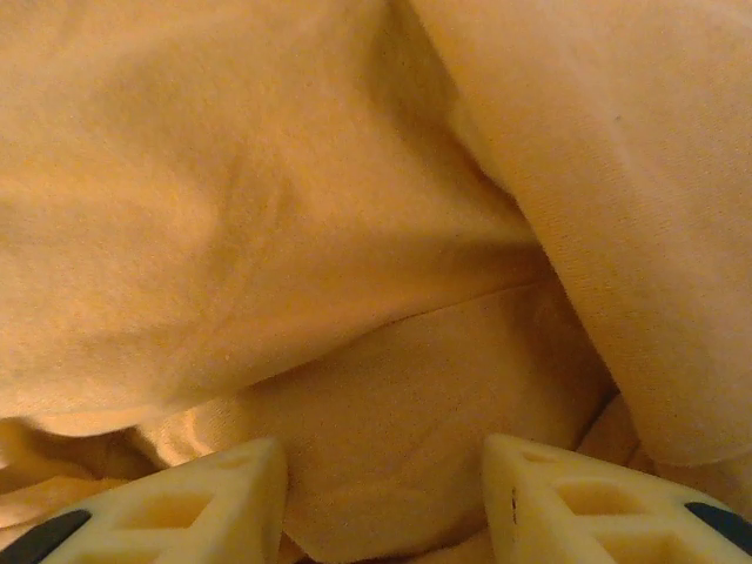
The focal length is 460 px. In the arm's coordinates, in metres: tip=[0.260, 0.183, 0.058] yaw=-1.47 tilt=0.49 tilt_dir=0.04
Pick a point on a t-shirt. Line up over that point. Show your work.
T-shirt: at (294, 212)
Spot straight below the gripper: (385, 456)
Gap right in the image ~ -0.016 m
Gap up in the image ~ 0.049 m
Image right, in the arm's axes = (cos(yaw), sin(yaw)) = (cos(-1.47), sin(-1.47)) = (0.101, -0.995)
Image up, in the arm's axes = (-sin(yaw), cos(yaw)) = (0.995, 0.101)
Move = gap right * image right + gap up * image up = -0.016 * (0.101, -0.995) + 0.049 * (0.995, 0.101) = (0.047, 0.021) m
Goal = tip + move = (0.260, 0.183) + (0.047, 0.021) = (0.307, 0.204) m
Length of the move = sqrt(0.047**2 + 0.021**2) = 0.051 m
Lined up to begin with (within 0.02 m)? 0.051 >= 0.02, so no
